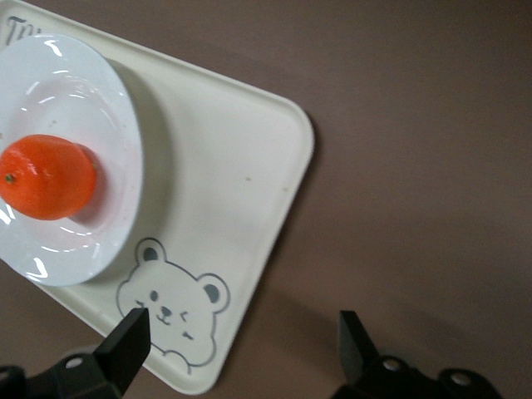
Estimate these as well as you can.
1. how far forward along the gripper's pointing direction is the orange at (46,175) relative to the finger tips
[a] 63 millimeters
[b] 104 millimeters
b
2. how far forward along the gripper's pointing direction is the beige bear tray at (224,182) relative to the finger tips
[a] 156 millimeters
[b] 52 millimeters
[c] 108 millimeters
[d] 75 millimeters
c
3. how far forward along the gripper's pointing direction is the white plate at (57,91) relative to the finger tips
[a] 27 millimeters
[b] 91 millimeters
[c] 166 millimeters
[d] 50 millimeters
c
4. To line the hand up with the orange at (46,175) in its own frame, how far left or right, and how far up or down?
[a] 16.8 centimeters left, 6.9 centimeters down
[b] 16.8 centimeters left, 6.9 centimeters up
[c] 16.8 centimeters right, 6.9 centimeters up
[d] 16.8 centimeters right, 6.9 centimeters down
b
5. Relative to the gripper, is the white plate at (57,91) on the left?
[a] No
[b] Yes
b
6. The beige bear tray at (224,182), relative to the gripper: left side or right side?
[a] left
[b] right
a
